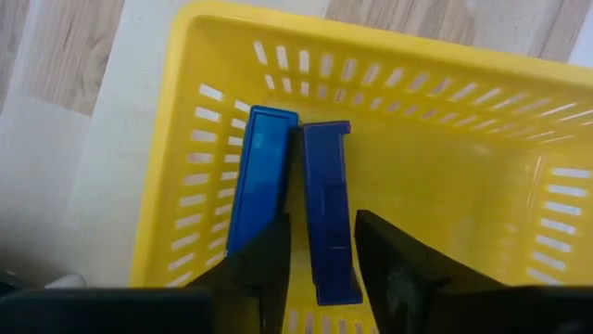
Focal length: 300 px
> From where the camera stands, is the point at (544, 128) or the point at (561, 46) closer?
point at (544, 128)
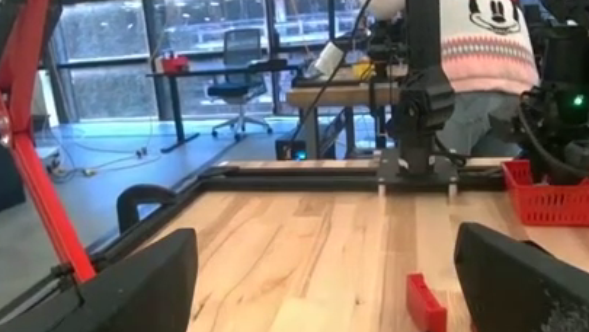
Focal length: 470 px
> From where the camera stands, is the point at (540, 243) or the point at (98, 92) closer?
point at (540, 243)
